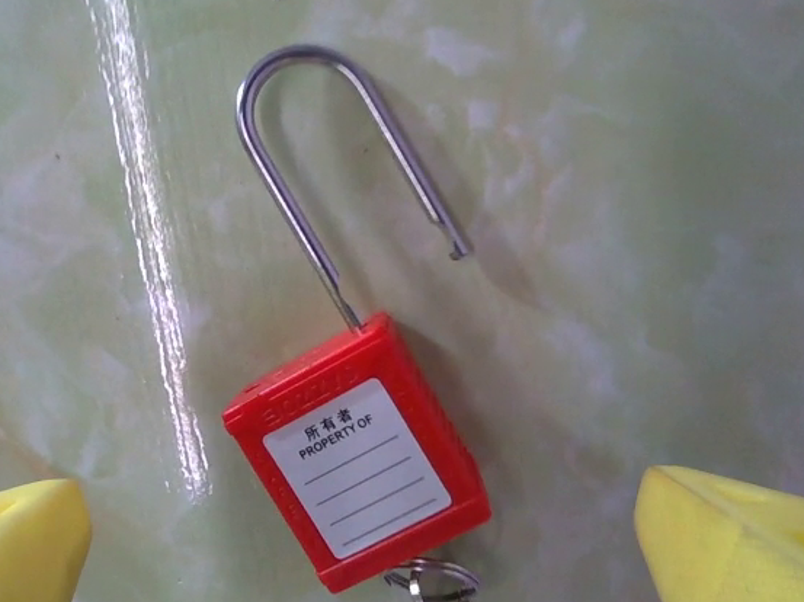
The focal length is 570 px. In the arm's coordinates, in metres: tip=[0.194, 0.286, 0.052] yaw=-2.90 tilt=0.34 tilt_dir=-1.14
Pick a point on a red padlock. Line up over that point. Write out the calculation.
Red padlock: pixel (356, 470)
Where the gripper would land: (366, 449)
Gap right in the picture ~ -0.002 m
Gap up in the picture ~ -0.005 m
Picture right, in the arm's axes = (cos(yaw), sin(yaw)) = (cos(-2.90), sin(-2.90)) = (-0.971, -0.239)
Picture up, in the arm's axes = (-sin(yaw), cos(yaw)) = (0.239, -0.971)
Move = gap right * picture right + gap up * picture up = -0.002 * (-0.971, -0.239) + (-0.005) * (0.239, -0.971) = (0.001, 0.005) m
Target = tip + move = (0.194, 0.286) + (0.001, 0.005) = (0.195, 0.291) m
Length of the move = sqrt(0.001**2 + 0.005**2) = 0.005 m
Already lined up (within 0.02 m)? 0.005 < 0.02, so yes
